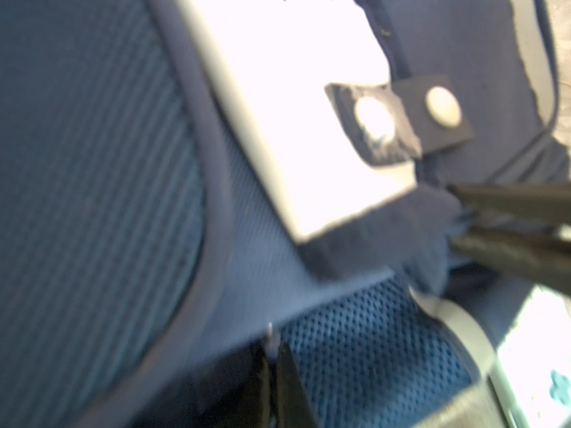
- Tell me which of the point at (455, 403) and the point at (337, 105) is more distant from the lens.
- The point at (455, 403) is further away.
- How much distance separates the camera from the point at (262, 372)?
- Looks like 2.9 in.
- The point at (458, 407) — depth?
- Around 6.4 in.
- Camera-to-point at (475, 406) range?
- Estimated at 6.5 in.
- distance camera the point at (247, 364)
- Roughly 3.6 in.
- Is the point at (412, 63) at less than 6 in from the camera?
- Yep
